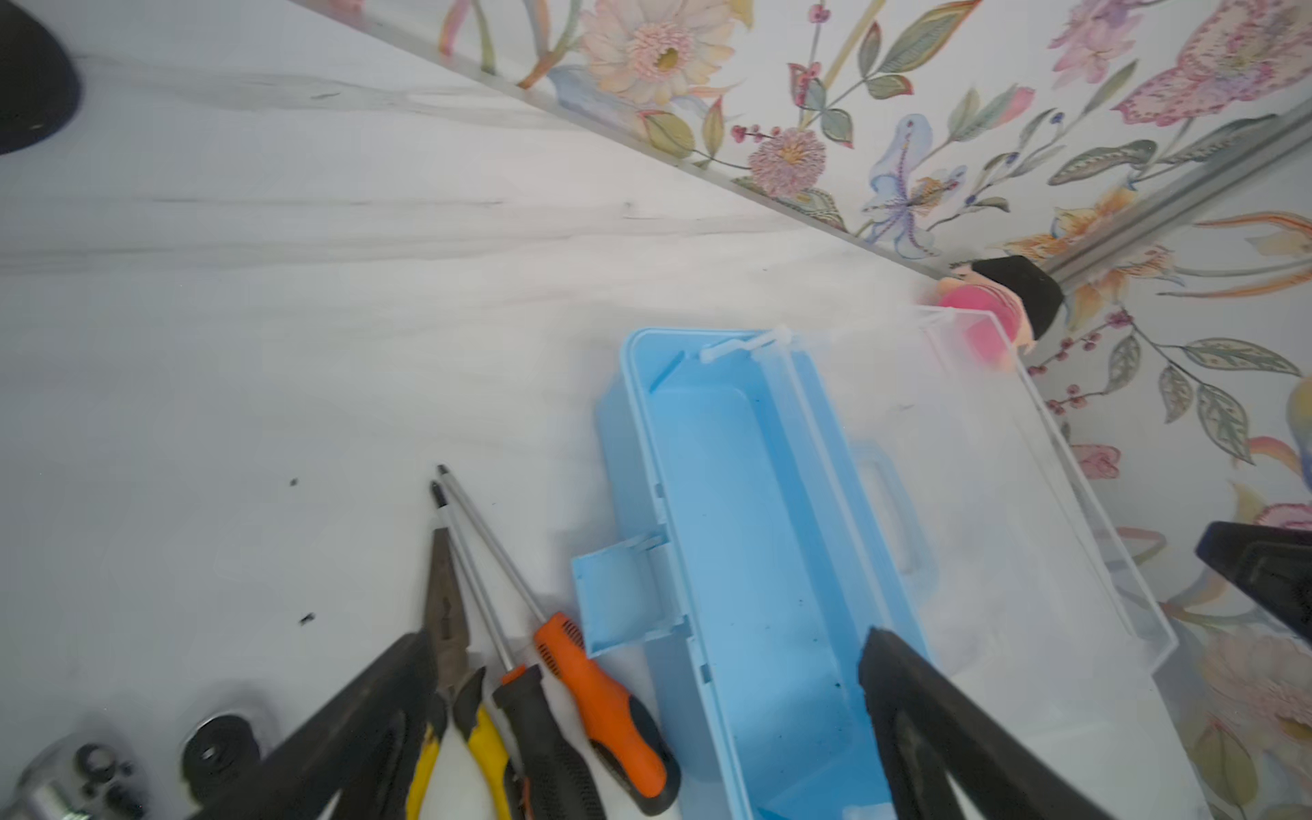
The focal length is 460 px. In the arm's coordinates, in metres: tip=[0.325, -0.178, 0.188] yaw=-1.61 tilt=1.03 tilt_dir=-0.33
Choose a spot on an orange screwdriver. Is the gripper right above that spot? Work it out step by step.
Orange screwdriver: pixel (622, 730)
Spot straight below the gripper: (493, 669)
Error right in the image: about 0.060 m
Error up in the image: about -0.026 m
Image right, in the arm's axes = (cos(yaw), sin(yaw)) = (cos(-1.61), sin(-1.61)) = (-0.039, -0.999)
Image up, in the arm's axes = (-sin(yaw), cos(yaw)) = (0.999, -0.039)
Move = error right * image right + error up * image up = 0.060 * (-0.039, -0.999) + (-0.026) * (0.999, -0.039) = (-0.028, -0.059) m
Goal = tip + move = (0.325, -0.178) + (-0.028, -0.059) = (0.297, -0.237) m
Length of the move = sqrt((-0.028)^2 + (-0.059)^2) = 0.065 m
Lined up (within 0.02 m)? 0.065 >= 0.02, so no
